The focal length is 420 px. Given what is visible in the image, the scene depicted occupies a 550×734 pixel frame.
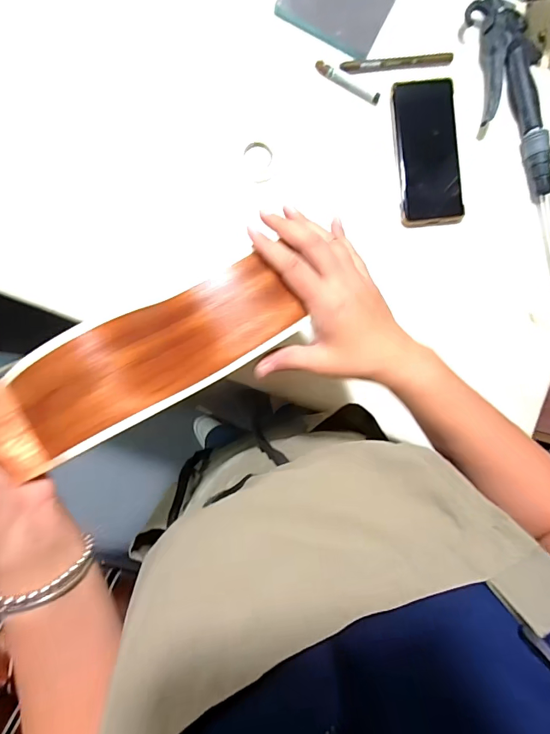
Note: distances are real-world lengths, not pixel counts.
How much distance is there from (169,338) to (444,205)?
40.3 centimetres

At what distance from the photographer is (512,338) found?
51.4cm

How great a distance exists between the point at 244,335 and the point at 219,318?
0.022 metres

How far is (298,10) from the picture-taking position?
1.567ft

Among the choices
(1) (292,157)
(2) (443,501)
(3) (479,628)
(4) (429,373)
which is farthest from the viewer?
(1) (292,157)

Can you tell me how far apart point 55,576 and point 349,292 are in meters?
0.264

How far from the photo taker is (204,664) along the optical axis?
0.564 ft

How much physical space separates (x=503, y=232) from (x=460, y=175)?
8.7cm

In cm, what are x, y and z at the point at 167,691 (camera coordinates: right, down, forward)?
(-4.3, 13.1, 16.9)

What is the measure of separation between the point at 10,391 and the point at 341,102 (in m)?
0.476

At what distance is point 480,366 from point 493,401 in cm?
4.6

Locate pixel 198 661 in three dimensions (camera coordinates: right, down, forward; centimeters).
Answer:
(-3.2, 12.2, 17.4)

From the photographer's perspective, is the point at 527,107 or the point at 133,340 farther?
the point at 527,107

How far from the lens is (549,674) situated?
0.488ft

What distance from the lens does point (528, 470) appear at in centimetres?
30.8

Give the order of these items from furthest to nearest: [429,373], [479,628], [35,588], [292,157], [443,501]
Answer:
[292,157], [429,373], [35,588], [443,501], [479,628]

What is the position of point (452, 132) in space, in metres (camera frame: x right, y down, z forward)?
(0.212, -0.280, 0.502)

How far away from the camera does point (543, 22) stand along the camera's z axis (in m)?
0.499

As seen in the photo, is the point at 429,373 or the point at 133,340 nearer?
the point at 133,340

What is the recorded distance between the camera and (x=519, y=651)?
0.154 m

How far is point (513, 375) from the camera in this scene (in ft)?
1.697

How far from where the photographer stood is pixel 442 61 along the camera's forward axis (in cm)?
50.2

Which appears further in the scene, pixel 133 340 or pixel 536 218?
pixel 536 218
